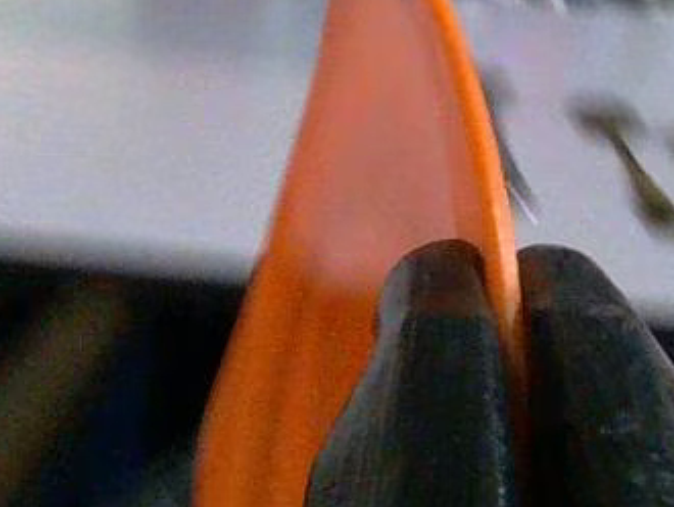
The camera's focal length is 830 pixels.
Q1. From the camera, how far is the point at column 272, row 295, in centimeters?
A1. 22.6 centimeters from the camera.

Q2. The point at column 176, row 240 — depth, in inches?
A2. I'd estimate 13.1 inches.

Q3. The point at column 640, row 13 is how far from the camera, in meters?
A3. About 0.846 meters from the camera.

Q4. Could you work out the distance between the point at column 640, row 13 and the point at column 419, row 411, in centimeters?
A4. 88.9 centimeters or so.

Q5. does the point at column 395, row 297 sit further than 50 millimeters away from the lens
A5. yes

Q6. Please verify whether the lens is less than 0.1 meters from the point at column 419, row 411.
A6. yes

